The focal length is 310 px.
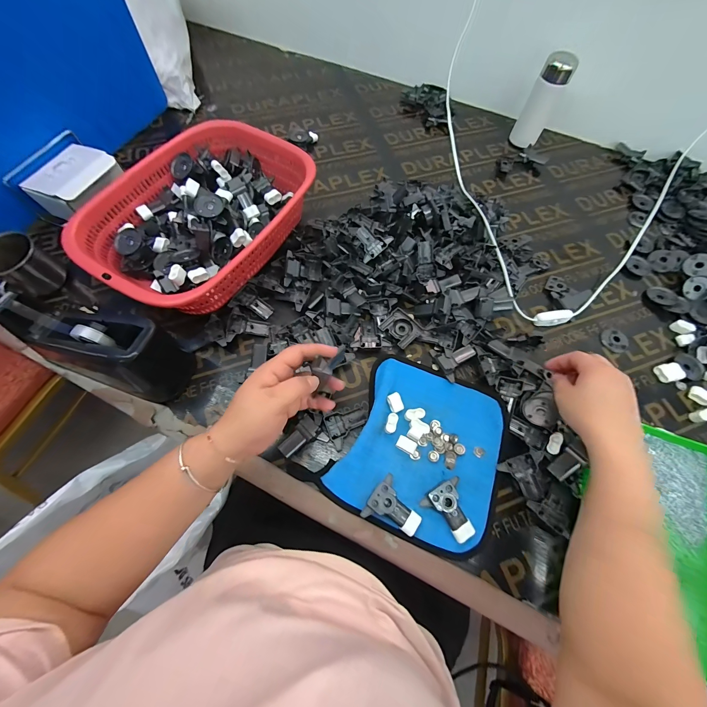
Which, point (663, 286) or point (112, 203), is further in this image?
point (663, 286)

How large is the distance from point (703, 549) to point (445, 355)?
36.1 centimetres

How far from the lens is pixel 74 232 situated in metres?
0.42

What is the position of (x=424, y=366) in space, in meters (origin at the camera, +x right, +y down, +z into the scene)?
(0.106, 0.019, 0.457)

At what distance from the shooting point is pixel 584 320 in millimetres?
496

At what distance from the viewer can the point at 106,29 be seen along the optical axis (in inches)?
20.01

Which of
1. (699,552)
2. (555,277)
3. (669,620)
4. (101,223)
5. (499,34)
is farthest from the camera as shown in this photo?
(499,34)

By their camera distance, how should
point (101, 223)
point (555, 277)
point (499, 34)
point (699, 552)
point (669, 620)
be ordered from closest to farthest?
1. point (669, 620)
2. point (699, 552)
3. point (101, 223)
4. point (555, 277)
5. point (499, 34)

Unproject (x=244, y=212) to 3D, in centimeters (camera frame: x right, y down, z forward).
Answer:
(-17.6, -22.9, 49.4)

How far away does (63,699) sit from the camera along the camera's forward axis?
169mm

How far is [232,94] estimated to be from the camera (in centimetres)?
69.8

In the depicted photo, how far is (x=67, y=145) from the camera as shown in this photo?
535mm

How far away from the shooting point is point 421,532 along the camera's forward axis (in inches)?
14.20

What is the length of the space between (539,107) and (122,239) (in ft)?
2.62

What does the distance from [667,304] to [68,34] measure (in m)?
1.02

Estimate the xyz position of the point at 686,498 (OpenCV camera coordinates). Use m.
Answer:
(0.405, 0.176, 0.371)

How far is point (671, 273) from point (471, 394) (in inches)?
17.71

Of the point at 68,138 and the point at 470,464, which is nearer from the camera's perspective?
the point at 470,464

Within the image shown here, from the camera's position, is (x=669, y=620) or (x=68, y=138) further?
(x=68, y=138)

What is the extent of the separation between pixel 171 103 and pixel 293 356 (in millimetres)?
730

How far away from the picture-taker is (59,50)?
0.44 metres

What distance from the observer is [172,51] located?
2.054ft

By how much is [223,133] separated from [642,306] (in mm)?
756
